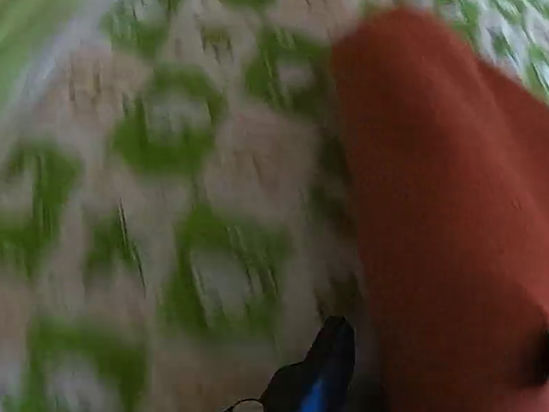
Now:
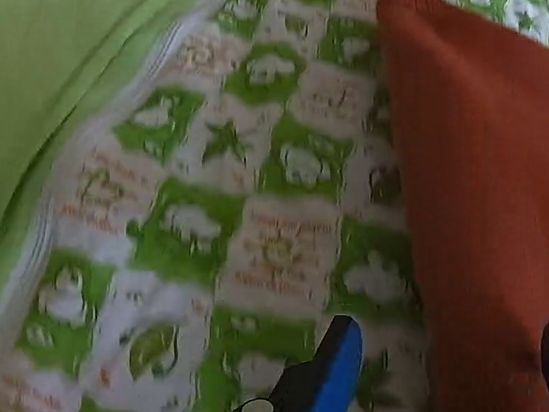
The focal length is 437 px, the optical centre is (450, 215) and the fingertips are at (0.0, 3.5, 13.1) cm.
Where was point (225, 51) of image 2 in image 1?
[115, 79]
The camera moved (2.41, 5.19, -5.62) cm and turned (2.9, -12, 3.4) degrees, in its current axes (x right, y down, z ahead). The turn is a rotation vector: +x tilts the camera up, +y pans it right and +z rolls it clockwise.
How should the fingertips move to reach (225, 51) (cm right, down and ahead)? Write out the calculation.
Same point in image 1: (115, 79)
Lens distortion: too large to triangulate
Estimated depth ≈ 20.3 cm
Right of the camera ≈ -12.2 cm
Down from the camera ≈ -8.9 cm
From the fingertips = (right, down, depth) − fingertips = (-12.2, -8.9, 20.3) − (0.0, 3.5, 13.1) = (-12.2, -12.4, 7.2) cm
If I closed now, would that point be between the fingertips? no
